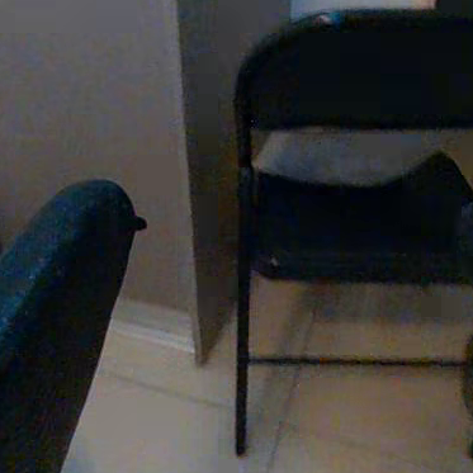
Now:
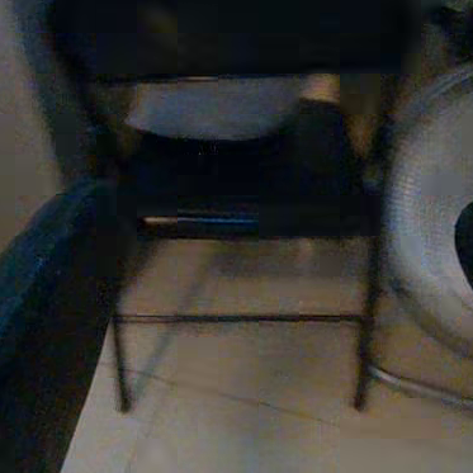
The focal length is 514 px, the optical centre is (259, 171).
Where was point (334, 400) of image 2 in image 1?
[451, 449]
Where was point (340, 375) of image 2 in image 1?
[452, 423]
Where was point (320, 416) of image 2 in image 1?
[439, 465]
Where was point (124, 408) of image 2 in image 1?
[242, 450]
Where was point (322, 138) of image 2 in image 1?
[441, 186]
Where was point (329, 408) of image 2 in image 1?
[447, 457]
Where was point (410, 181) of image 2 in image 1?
out of view
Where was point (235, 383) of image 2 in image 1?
[348, 428]
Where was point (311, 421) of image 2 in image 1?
[431, 470]
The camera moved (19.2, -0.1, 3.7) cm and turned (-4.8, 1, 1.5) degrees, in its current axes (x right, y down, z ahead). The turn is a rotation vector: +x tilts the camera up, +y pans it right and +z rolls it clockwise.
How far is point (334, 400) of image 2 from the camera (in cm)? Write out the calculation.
Match in image 1: (451, 449)
Lens distortion: small
Corrected for the turn = (451, 449) rotated by (4.8, -1, -1.5) degrees = (440, 389)
Parallax in x = 440 - 334 = 106 px
Pixels from centre = 440 - 259 = 181 px
Depth = (focal length * move right - pixels from centre * move ahead) / parallax = (514 * 19.2 - 181 * 3.7) / 106 = (9868.8 - 669.7) / 106 = 9199.1 / 106 = 86.8 cm
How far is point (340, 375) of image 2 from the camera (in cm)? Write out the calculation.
Match in image 1: (452, 423)
Lens distortion: small
Corrected for the turn = (452, 423) rotated by (4.8, -1, -1.5) degrees = (441, 365)
Parallax in x = 441 - 340 = 101 px
Pixels from centre = 441 - 259 = 182 px
Depth = (focal length * move right - pixels from centre * move ahead) / parallax = (514 * 19.2 - 182 * 3.7) / 101 = (9868.8 - 673.4) / 101 = 9195.4 / 101 = 91.0 cm
